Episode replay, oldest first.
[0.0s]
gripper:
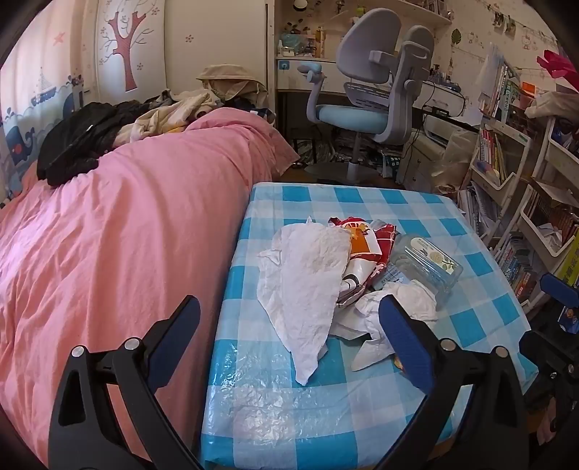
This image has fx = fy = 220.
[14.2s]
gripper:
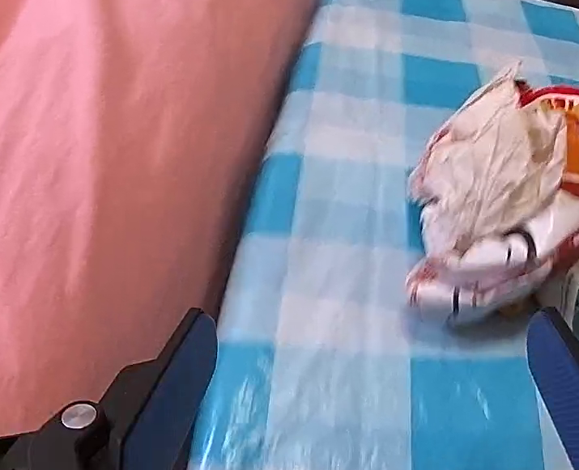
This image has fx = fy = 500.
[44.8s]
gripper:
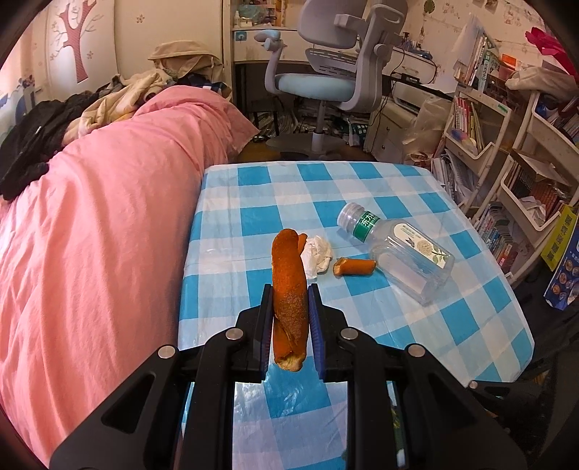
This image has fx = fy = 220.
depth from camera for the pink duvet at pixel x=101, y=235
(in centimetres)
20.4 cm
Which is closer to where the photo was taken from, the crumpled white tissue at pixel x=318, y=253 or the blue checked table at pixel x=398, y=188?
the crumpled white tissue
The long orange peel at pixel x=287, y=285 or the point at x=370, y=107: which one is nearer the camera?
the long orange peel at pixel x=287, y=285
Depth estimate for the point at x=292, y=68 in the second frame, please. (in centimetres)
32.8 cm
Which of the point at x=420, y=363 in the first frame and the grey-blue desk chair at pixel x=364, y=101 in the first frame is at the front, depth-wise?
the point at x=420, y=363 in the first frame
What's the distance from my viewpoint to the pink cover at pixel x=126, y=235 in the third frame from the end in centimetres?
27.0 cm
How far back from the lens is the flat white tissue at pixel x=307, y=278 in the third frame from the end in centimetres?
22.3 cm
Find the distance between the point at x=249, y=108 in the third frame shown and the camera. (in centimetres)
143.0 cm
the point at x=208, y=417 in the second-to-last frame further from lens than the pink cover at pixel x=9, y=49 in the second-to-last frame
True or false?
false
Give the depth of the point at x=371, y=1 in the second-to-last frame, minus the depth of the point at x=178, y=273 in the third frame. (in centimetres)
12.0 cm
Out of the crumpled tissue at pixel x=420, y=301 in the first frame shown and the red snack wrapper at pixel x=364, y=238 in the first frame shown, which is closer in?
the crumpled tissue
